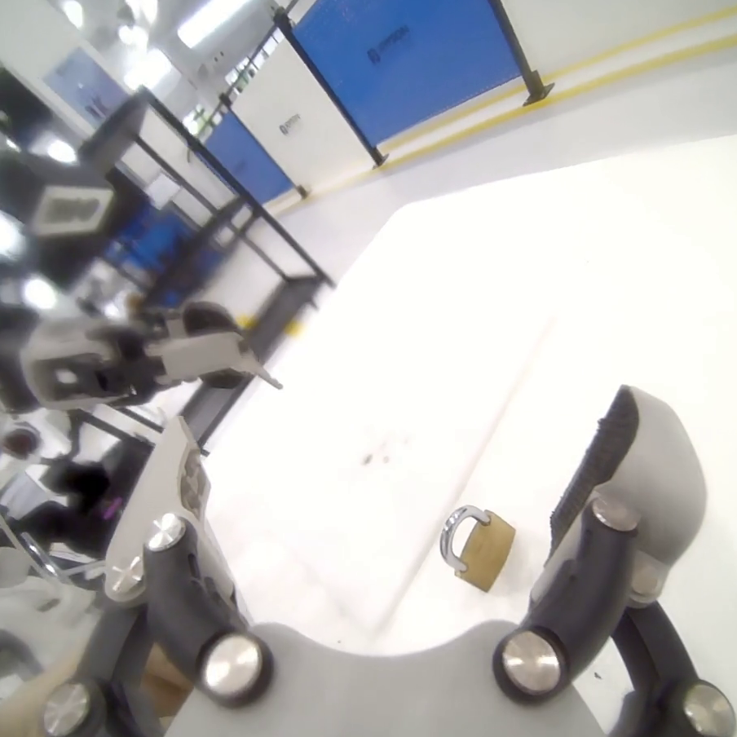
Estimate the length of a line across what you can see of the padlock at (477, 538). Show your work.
Physical size ~ 4.5 cm
Endpoints: (456, 576), (492, 512)
Size in the image = sqrt((492 - 456)**2 + (576 - 512)**2) = 73 px
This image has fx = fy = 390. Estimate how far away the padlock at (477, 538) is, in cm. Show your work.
Depth = focal length * physical size / size in the image = 390 * 4.5 / 73 = 24.0 cm
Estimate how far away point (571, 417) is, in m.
0.276
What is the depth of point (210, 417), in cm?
121.6
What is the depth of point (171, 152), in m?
2.888
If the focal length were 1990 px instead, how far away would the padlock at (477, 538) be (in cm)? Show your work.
Depth = focal length * physical size / size in the image = 1990 * 4.5 / 73 = 122.7 cm
